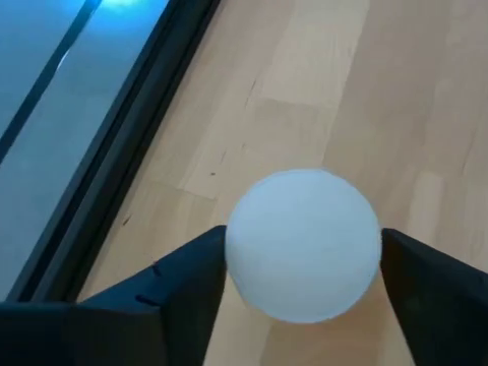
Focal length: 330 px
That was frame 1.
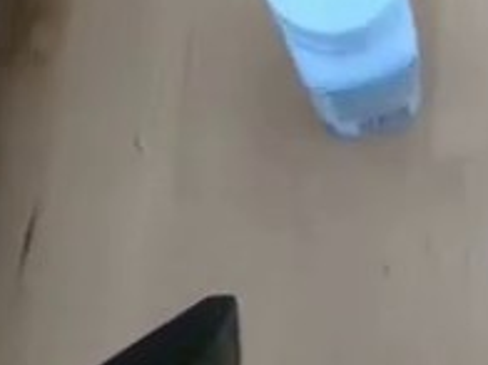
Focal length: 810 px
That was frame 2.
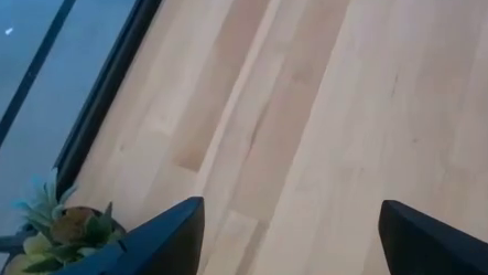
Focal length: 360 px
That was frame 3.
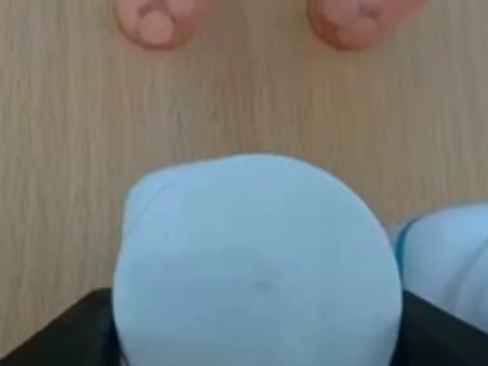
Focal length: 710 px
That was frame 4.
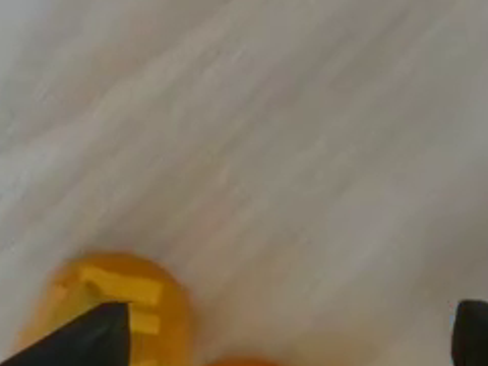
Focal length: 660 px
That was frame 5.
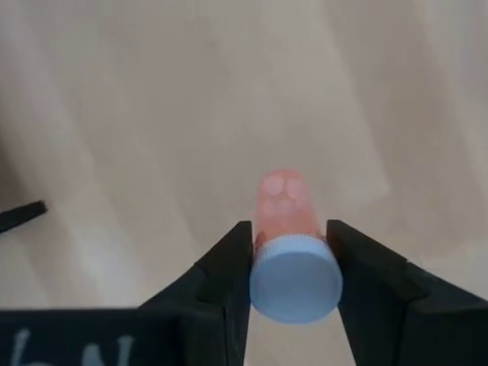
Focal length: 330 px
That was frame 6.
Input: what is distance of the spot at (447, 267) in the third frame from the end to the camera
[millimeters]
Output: About 121 millimeters
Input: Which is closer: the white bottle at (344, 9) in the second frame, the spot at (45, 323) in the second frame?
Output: The white bottle at (344, 9) in the second frame
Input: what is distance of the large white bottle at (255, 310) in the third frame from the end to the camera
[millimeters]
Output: About 91 millimeters
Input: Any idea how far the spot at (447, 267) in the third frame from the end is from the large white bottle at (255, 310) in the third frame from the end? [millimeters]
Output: About 44 millimeters
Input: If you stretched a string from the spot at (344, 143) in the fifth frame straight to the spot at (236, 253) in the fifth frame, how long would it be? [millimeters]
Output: About 36 millimeters
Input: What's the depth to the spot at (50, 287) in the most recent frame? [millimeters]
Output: About 276 millimeters
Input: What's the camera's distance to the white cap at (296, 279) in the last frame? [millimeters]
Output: About 81 millimeters
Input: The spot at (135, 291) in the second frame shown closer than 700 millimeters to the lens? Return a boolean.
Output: True
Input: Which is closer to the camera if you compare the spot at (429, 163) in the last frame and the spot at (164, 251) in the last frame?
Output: The spot at (429, 163) in the last frame
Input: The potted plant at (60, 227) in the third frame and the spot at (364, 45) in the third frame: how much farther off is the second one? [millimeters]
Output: About 90 millimeters
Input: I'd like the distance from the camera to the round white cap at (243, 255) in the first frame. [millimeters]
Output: About 92 millimeters
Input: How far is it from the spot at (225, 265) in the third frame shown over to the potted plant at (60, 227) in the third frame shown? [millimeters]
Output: About 152 millimeters
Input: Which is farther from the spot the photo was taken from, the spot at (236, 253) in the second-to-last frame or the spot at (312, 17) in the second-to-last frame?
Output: The spot at (236, 253) in the second-to-last frame
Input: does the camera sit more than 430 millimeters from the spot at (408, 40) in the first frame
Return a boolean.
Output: False
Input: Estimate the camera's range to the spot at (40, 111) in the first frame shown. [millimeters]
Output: About 1174 millimeters
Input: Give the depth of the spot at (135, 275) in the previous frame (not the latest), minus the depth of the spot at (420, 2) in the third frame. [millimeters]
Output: -232 millimeters
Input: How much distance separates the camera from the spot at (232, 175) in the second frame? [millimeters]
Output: About 296 millimeters
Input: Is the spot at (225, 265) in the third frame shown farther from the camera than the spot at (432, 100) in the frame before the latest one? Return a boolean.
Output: True
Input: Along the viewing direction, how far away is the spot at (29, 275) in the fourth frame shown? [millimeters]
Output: About 166 millimeters
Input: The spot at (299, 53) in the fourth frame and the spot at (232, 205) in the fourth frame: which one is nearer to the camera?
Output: The spot at (232, 205) in the fourth frame
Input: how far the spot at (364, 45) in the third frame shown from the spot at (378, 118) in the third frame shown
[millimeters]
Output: About 86 millimeters
